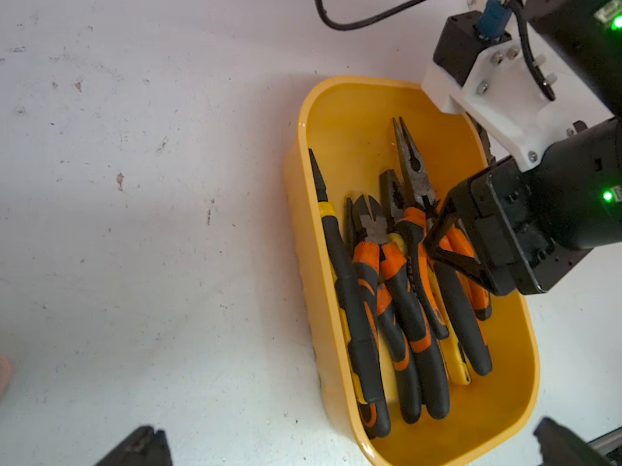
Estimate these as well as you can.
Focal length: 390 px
the pliers at 367,237 side relative to gripper (left/right): right
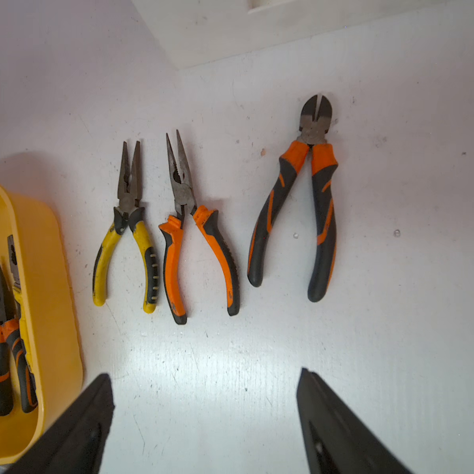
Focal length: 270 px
the orange-and-black pliers at 315,124 side relative to gripper (left/right): right
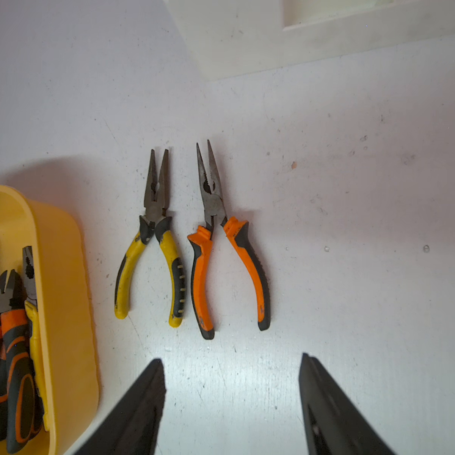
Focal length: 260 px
the yellow-handled pliers at 153,222 side relative to gripper (left/right): left
